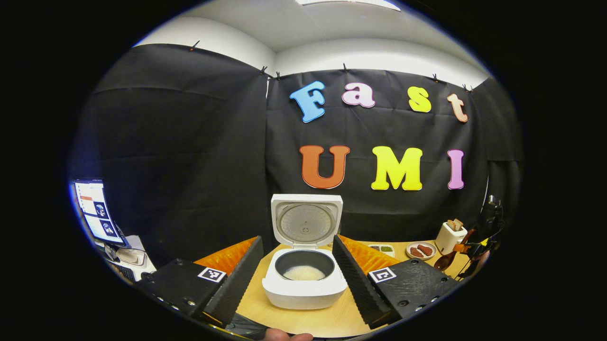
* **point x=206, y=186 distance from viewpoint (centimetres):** 66.9
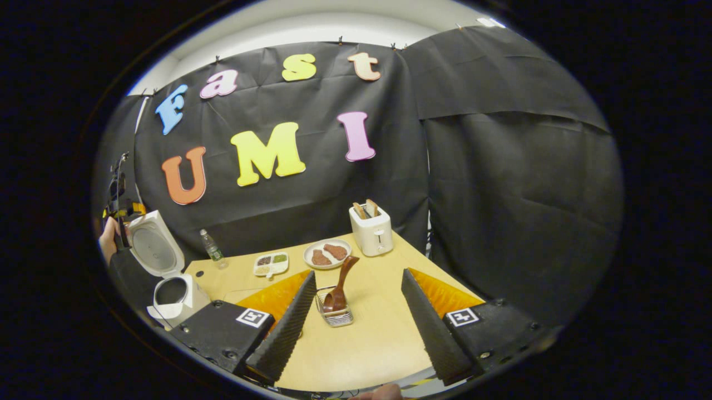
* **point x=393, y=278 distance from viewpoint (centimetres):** 54.0
